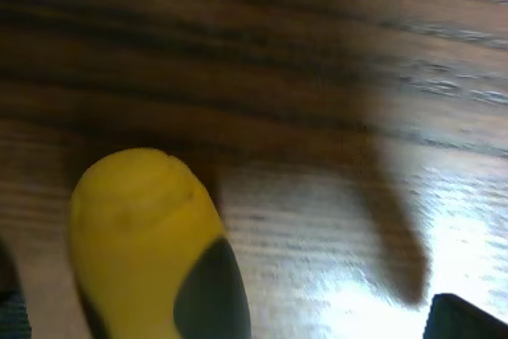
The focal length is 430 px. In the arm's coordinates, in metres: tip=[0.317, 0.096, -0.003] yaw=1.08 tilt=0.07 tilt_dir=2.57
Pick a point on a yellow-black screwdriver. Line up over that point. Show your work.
Yellow-black screwdriver: at (160, 289)
Where the gripper would land: (225, 315)
Gap right in the picture ≈ -0.009 m
Gap up in the picture ≈ 0.023 m
Picture right, in the arm's axes = (cos(yaw), sin(yaw)) = (cos(1.08), sin(1.08)) = (0.471, 0.882)
Picture up, in the arm's axes = (-sin(yaw), cos(yaw)) = (-0.882, 0.471)
Move = gap right × picture right + gap up × picture up = -0.009 × (0.471, 0.882) + 0.023 × (-0.882, 0.471) = (-0.025, 0.003) m
New position = tip + move = (0.317, 0.096) + (-0.025, 0.003) = (0.292, 0.099) m
Length of the move = √((-0.025)² + 0.003²) = 0.025 m
Lined up before the move (within 0.02 m)? 0.025 ≥ 0.02, so no
